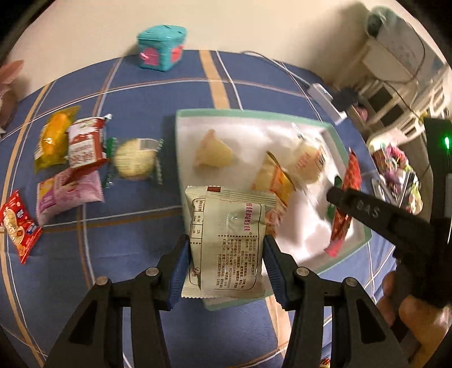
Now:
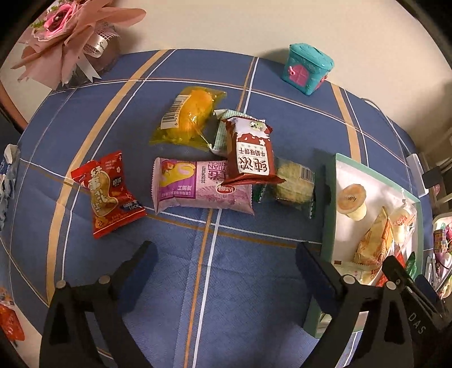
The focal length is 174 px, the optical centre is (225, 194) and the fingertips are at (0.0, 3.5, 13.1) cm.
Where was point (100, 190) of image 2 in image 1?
[10, 223]
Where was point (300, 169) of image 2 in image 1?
[138, 142]
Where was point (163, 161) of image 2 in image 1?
[40, 184]
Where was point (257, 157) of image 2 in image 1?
[85, 151]
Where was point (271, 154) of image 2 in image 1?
[97, 143]
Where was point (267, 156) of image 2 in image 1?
[95, 145]
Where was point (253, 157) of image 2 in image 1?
[82, 152]
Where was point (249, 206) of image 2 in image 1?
[94, 194]
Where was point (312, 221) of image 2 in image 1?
[167, 186]
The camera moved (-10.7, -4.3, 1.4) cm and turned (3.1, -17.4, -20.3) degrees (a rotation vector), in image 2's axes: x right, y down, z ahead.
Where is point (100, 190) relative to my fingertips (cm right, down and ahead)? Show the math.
Match in image 1: (10, 223)
Lens distortion: too large to triangulate
Estimated depth ≈ 14.0 cm
Right of the camera ≈ -12.4 cm
Down from the camera ≈ -0.4 cm
From the fingertips = (right, down, depth) − fingertips = (-12.4, -0.4, 14.0) − (0.0, 3.5, 13.1) = (-12.4, -3.9, 0.9) cm
Would closing now pinch that exact spot? no
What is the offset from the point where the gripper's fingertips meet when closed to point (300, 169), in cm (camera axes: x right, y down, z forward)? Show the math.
Match in image 1: (138, 142)
Lens distortion: too large to triangulate
Estimated depth ≈ 18.9 cm
Right of the camera ≈ 8.9 cm
Down from the camera ≈ -2.9 cm
From the fingertips = (right, down, depth) − fingertips = (8.9, -2.9, 18.9) − (0.0, 3.5, 13.1) = (8.9, -6.4, 5.8) cm
Would closing now pinch that exact spot? no
